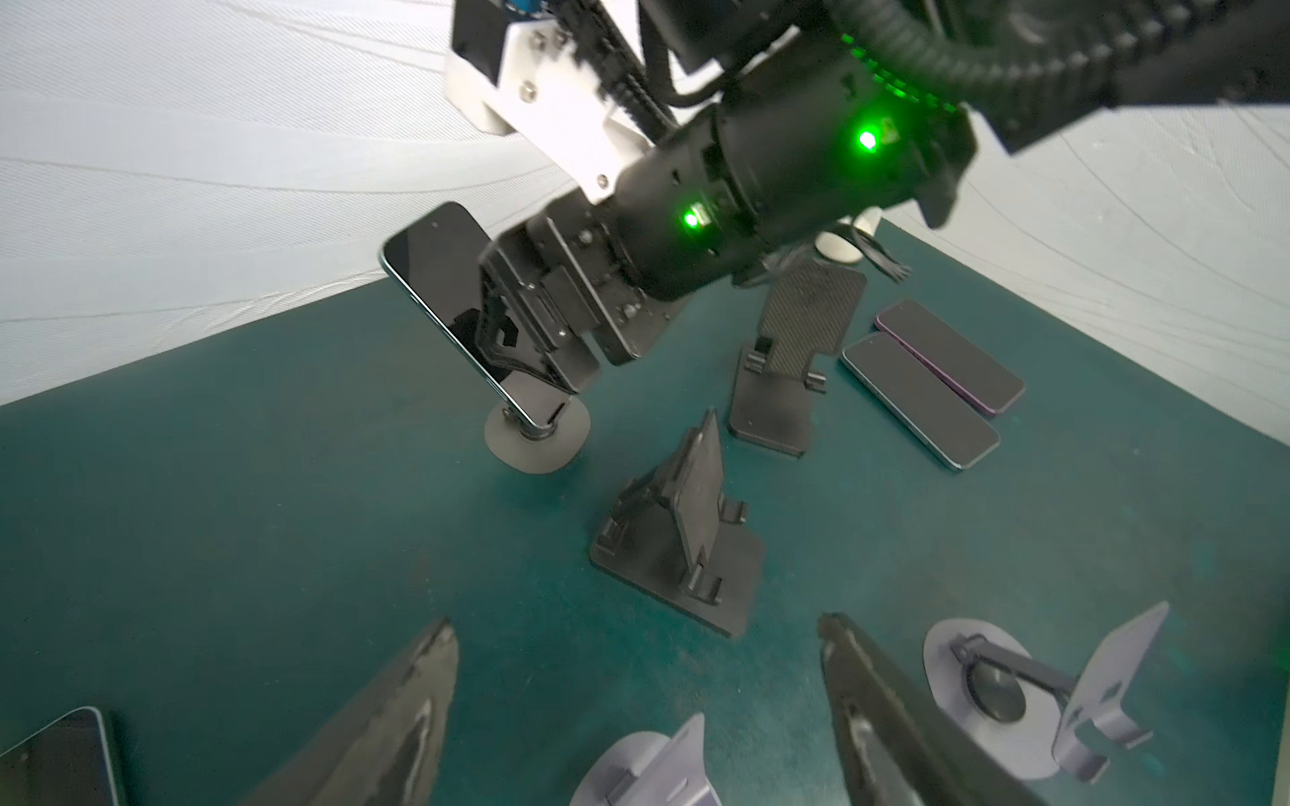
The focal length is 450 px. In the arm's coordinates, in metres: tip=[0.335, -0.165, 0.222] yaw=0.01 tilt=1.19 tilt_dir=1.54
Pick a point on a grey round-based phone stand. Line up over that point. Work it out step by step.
Grey round-based phone stand: pixel (535, 451)
Going straight down, the gripper lands at: (596, 753)
Error right in the image: about -0.059 m
Error up in the image: about 0.183 m
Image right, in the arm's axes = (cos(yaw), sin(yaw)) = (cos(0.01), sin(0.01)) = (1.000, 0.010)
Image up, in the arm's axes = (-sin(yaw), cos(yaw)) = (-0.010, 1.000)
Move = error right * image right + error up * image up = -0.059 * (1.000, 0.010) + 0.183 * (-0.010, 1.000) = (-0.061, 0.182) m
Goal = tip + move = (0.335, -0.165) + (-0.061, 0.182) = (0.274, 0.017) m
Length of the move = sqrt((-0.061)^2 + 0.182^2) = 0.192 m
Lined up before moving (within 0.02 m)? 0.192 >= 0.02, so no
